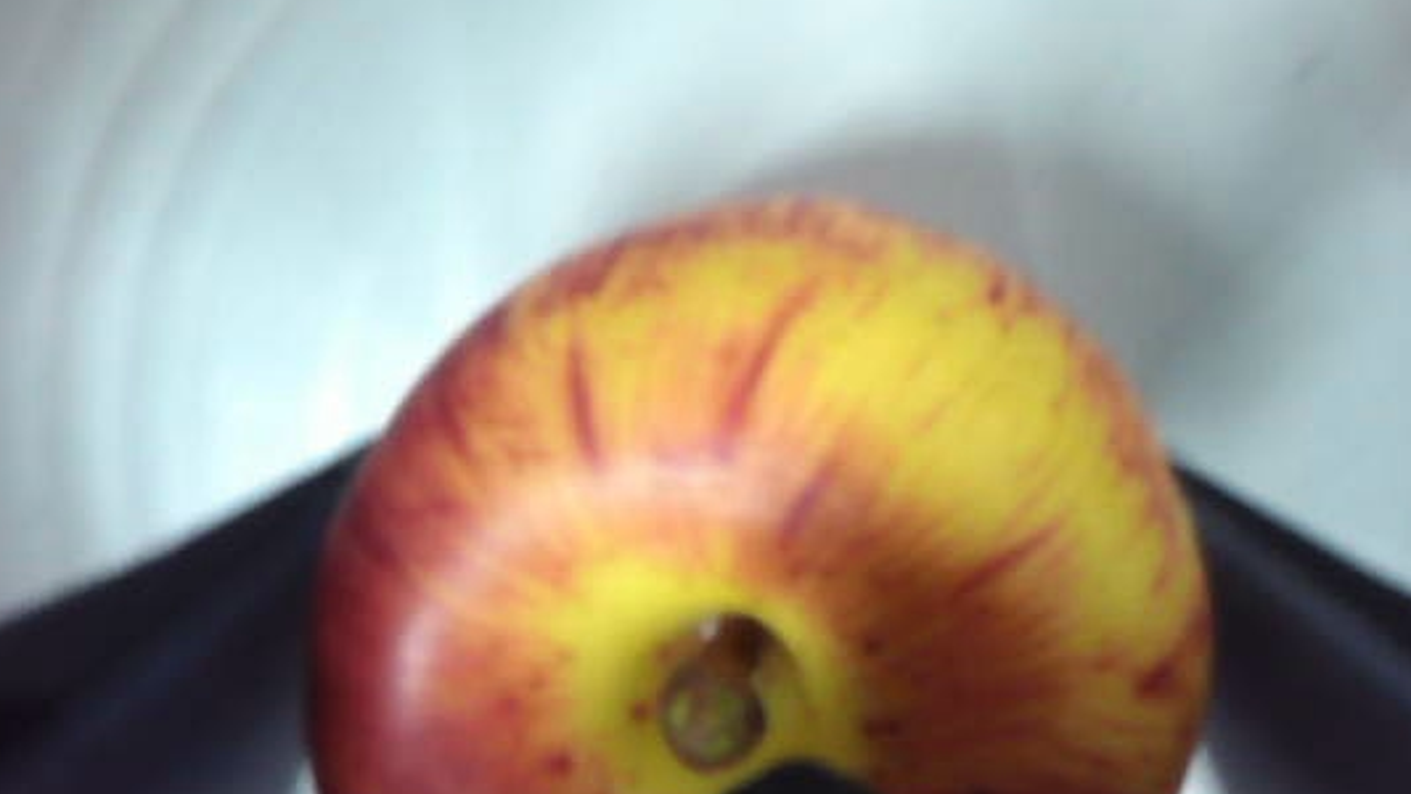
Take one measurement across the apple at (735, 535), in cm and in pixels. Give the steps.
Actual span ~ 6.3 cm
Edges: (329, 535), (1195, 535)
Apparent span = 1195 - 329 = 866 px
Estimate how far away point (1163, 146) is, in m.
0.138
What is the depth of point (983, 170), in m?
0.140
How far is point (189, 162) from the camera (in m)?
0.146
